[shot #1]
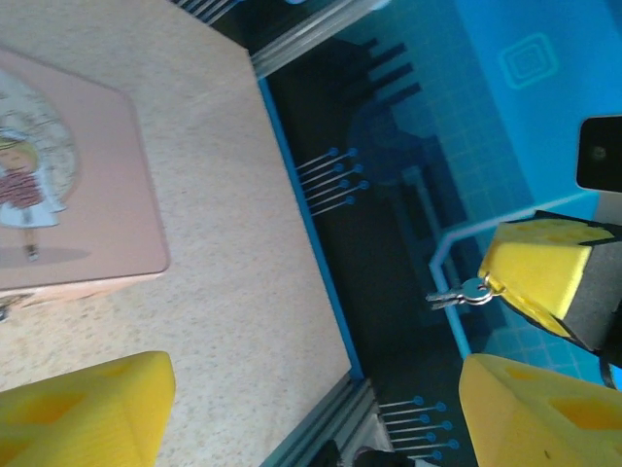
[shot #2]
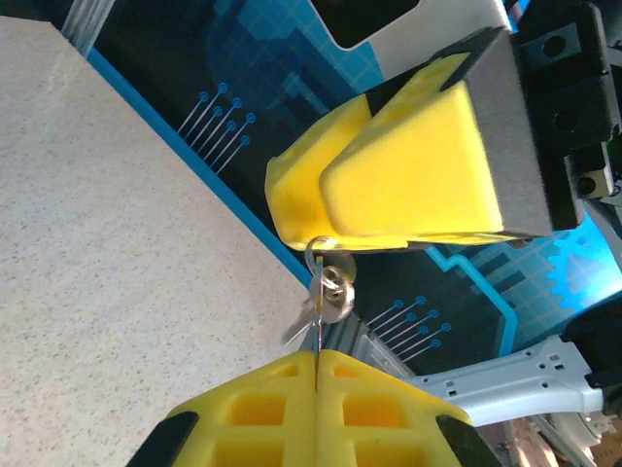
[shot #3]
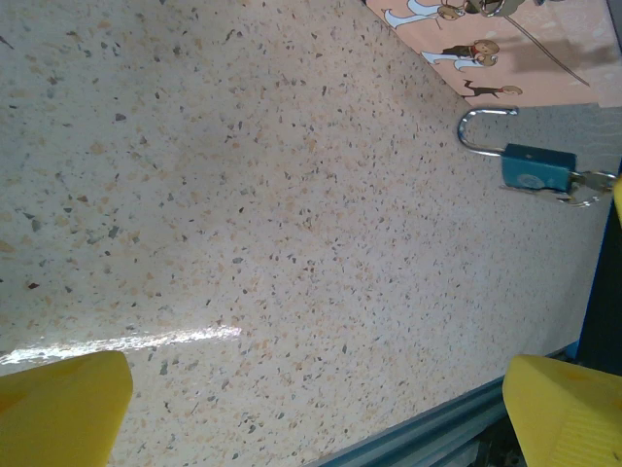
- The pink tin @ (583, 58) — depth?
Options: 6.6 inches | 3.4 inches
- 6.6 inches
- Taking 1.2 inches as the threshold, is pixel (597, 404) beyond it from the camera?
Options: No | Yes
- Yes
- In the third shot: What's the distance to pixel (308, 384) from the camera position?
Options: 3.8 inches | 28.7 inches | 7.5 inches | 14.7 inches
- 7.5 inches
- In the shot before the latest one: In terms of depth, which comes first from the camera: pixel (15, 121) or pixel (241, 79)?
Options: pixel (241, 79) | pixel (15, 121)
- pixel (15, 121)
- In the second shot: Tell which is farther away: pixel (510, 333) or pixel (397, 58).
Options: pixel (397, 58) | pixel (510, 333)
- pixel (510, 333)
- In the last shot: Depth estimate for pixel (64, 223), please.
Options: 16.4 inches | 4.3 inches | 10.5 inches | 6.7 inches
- 4.3 inches
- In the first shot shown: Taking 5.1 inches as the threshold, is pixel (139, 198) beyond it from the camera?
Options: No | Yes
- Yes
